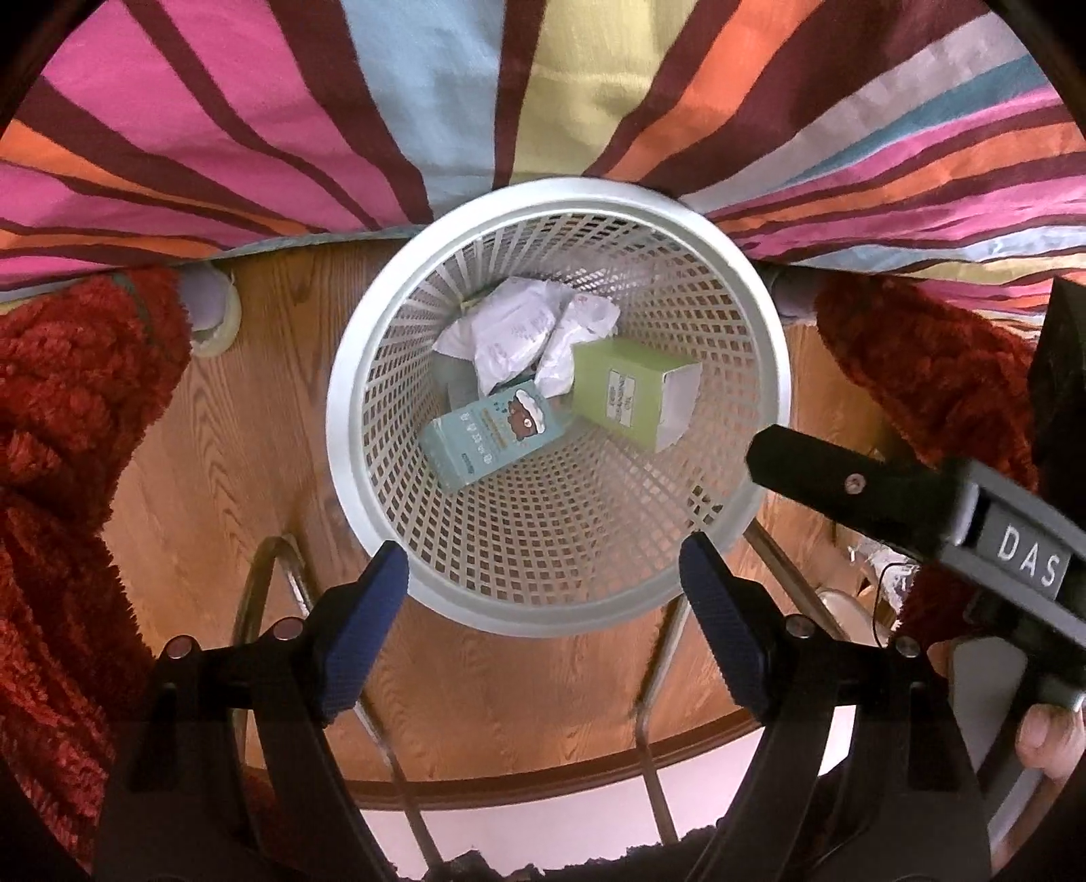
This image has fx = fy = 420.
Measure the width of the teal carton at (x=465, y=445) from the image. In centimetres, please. 4.4 centimetres
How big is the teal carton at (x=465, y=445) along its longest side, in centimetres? 8.7 centimetres
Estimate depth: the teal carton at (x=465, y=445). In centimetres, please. 24.6 centimetres
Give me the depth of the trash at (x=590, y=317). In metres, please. 0.292 metres
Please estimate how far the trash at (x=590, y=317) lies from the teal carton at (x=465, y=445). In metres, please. 0.131 metres
